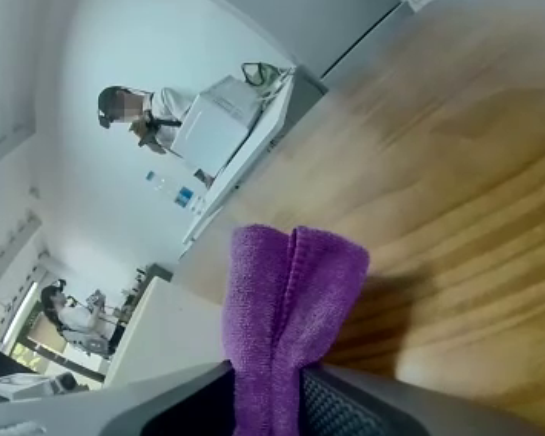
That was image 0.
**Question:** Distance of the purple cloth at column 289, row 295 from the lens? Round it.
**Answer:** ~0.1 m.

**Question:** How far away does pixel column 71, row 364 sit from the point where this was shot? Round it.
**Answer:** ~2.7 m.

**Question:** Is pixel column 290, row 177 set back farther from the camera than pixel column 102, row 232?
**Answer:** Nope.

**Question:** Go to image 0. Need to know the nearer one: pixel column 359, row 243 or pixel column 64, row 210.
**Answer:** Pixel column 359, row 243.

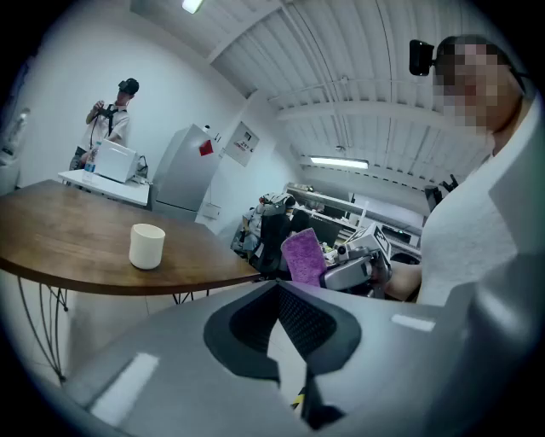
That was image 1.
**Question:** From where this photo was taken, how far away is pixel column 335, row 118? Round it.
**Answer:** ~1.7 m.

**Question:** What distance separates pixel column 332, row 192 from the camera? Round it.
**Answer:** ~3.6 m.

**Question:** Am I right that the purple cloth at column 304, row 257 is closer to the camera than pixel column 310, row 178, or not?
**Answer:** Yep.

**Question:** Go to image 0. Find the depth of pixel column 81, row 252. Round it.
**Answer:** ~3.1 m.

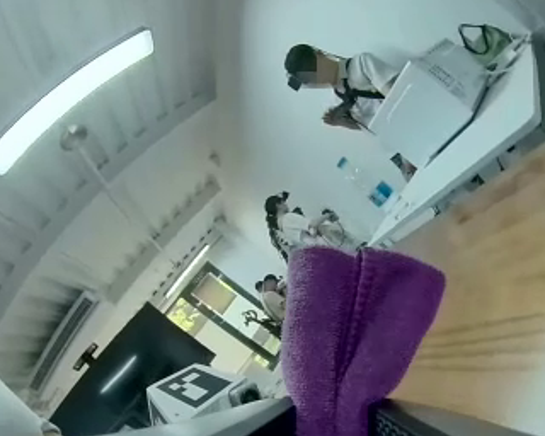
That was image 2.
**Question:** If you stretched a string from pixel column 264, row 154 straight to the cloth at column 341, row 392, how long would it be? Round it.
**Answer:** ~3.0 m.

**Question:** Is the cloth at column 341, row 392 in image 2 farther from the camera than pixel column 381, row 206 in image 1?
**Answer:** Nope.

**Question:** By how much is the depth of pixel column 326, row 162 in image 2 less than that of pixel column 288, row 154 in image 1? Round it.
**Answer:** 0.6 m.

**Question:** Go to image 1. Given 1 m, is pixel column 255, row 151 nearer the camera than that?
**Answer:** Nope.

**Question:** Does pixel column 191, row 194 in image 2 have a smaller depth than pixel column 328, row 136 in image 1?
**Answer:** Nope.

